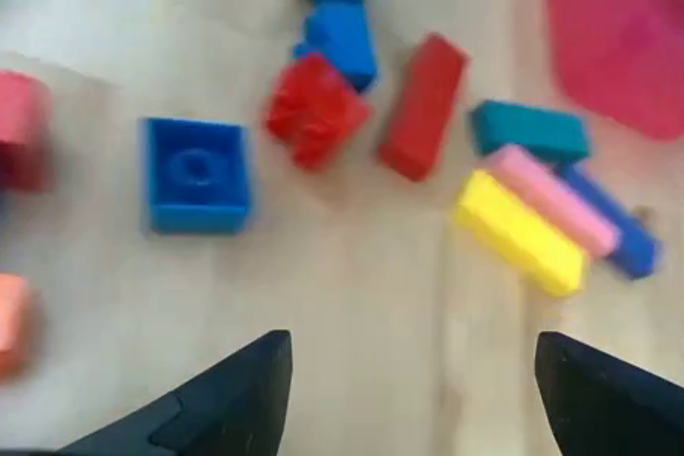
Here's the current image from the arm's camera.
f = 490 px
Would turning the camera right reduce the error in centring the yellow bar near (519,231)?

yes

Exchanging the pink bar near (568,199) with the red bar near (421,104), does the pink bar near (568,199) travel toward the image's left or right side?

left

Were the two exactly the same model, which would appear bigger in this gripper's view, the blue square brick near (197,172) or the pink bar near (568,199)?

the blue square brick

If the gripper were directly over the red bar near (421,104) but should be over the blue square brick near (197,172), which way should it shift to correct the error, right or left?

left

